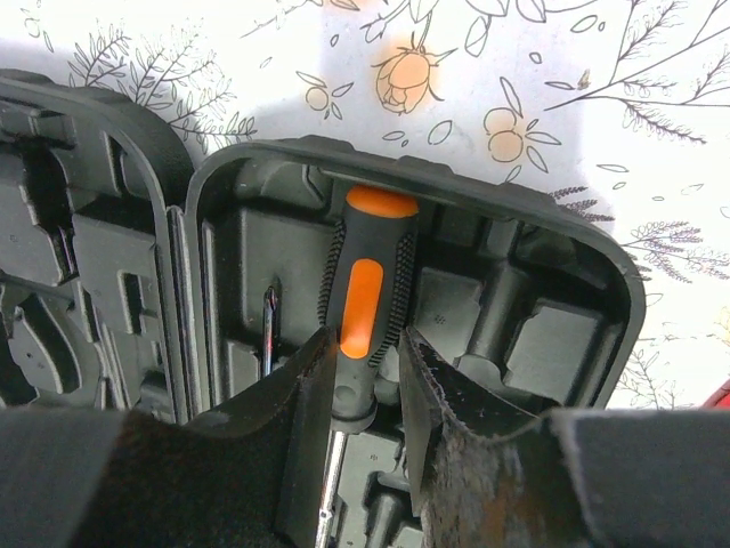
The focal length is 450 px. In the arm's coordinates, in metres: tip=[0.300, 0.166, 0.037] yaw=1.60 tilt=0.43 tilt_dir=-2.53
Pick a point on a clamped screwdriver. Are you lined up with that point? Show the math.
Clamped screwdriver: pixel (368, 271)
Going straight down, the gripper lands at: (367, 334)
Gap right in the image ≈ 0.001 m
Gap up in the image ≈ 0.025 m
Image right, in the arm's axes = (cos(yaw), sin(yaw)) = (cos(1.60), sin(1.60)) = (-0.029, 1.000)
Image up, in the arm's axes = (-sin(yaw), cos(yaw)) = (-1.000, -0.029)
Move = gap right × image right + gap up × image up = 0.001 × (-0.029, 1.000) + 0.025 × (-1.000, -0.029) = (-0.025, 0.000) m
New position = tip + move = (0.300, 0.166) + (-0.025, 0.000) = (0.275, 0.166) m
Distance to move = √((-0.025)² + 0.000²) = 0.025 m
Lined up (within 0.02 m)? 0.025 ≥ 0.02, so no
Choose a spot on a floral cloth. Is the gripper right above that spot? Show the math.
Floral cloth: pixel (591, 103)
Going straight down, the gripper lands at: (367, 334)
Gap right in the image ≈ 0.059 m
Gap up in the image ≈ 0.070 m
Image right, in the arm's axes = (cos(yaw), sin(yaw)) = (cos(1.60), sin(1.60)) = (-0.029, 1.000)
Image up, in the arm's axes = (-sin(yaw), cos(yaw)) = (-1.000, -0.029)
Move = gap right × image right + gap up × image up = 0.059 × (-0.029, 1.000) + 0.070 × (-1.000, -0.029) = (-0.072, 0.057) m
New position = tip + move = (0.300, 0.166) + (-0.072, 0.057) = (0.228, 0.223) m
Distance to move = √((-0.072)² + 0.057²) = 0.092 m
Lined up (within 0.02 m)? 0.092 ≥ 0.02, so no
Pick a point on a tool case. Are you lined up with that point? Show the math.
Tool case: pixel (140, 259)
Going straight down, the gripper lands at: (367, 334)
Gap right in the image ≈ -0.090 m
Gap up in the image ≈ 0.015 m
Image right, in the arm's axes = (cos(yaw), sin(yaw)) = (cos(1.60), sin(1.60)) = (-0.029, 1.000)
Image up, in the arm's axes = (-sin(yaw), cos(yaw)) = (-1.000, -0.029)
Move = gap right × image right + gap up × image up = -0.090 × (-0.029, 1.000) + 0.015 × (-1.000, -0.029) = (-0.012, -0.090) m
New position = tip + move = (0.300, 0.166) + (-0.012, -0.090) = (0.288, 0.076) m
Distance to move = √((-0.012)² + (-0.090)²) = 0.091 m
Lined up (within 0.02 m)? 0.091 ≥ 0.02, so no
